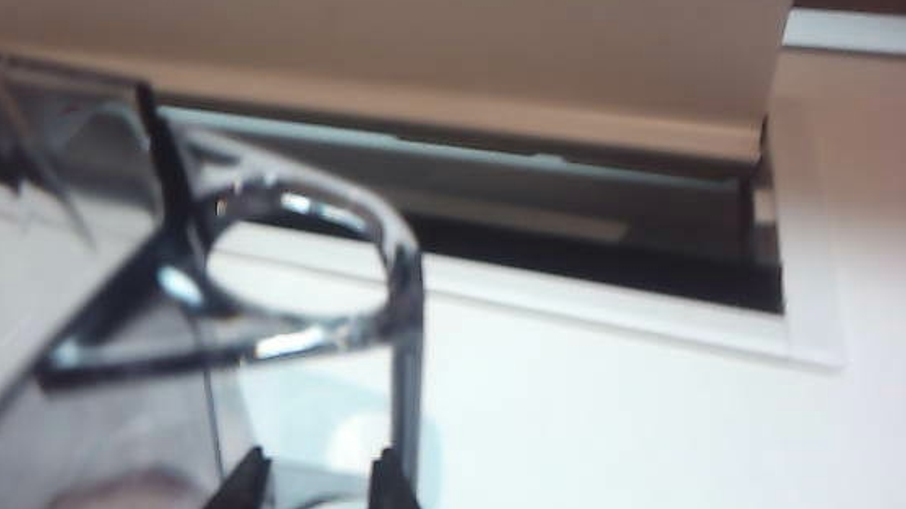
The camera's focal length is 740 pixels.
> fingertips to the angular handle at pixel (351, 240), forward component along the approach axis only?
12.3 centimetres
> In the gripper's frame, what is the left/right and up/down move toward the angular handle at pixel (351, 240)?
0.6 centimetres left and 5.1 centimetres down
